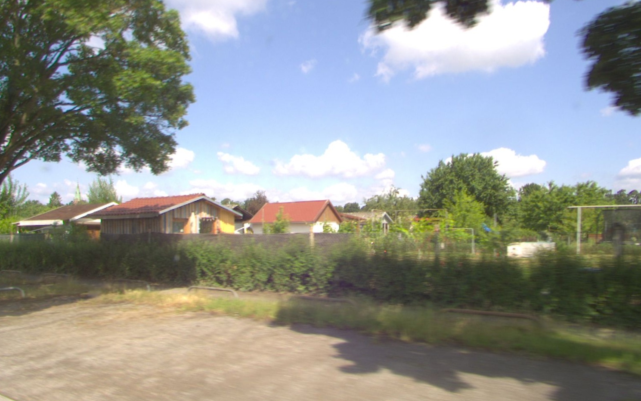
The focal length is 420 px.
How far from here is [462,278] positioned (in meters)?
8.22

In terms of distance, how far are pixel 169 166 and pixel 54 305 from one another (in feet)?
16.2

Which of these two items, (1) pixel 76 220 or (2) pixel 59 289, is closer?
(2) pixel 59 289

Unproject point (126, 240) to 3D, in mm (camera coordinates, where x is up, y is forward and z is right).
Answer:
(-1357, 14454, -6762)

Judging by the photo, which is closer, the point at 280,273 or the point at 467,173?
the point at 280,273

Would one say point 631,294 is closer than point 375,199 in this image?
Yes

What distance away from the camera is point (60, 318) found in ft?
23.7

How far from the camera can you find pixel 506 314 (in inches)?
300

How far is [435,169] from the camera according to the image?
49.3 m

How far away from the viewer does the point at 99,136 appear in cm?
1114

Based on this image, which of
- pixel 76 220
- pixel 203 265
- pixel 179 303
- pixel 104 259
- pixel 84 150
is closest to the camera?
pixel 179 303

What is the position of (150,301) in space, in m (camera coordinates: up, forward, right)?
(-2.08, 8.87, -3.65)

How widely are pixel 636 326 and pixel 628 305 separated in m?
0.34

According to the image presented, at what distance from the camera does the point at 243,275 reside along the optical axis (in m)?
10.9

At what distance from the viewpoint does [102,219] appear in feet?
61.1

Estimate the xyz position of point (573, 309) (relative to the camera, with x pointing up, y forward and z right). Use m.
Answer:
(-1.80, 7.23, 4.31)

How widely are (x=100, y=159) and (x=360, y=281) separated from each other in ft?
29.4

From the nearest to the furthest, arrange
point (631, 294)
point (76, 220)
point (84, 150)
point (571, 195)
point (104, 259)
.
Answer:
point (631, 294)
point (84, 150)
point (104, 259)
point (76, 220)
point (571, 195)

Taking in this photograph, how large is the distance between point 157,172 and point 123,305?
4.54 metres

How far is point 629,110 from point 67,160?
45.1 feet

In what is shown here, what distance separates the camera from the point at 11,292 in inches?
392

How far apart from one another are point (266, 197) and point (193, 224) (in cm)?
5116

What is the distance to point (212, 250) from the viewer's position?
39.8ft
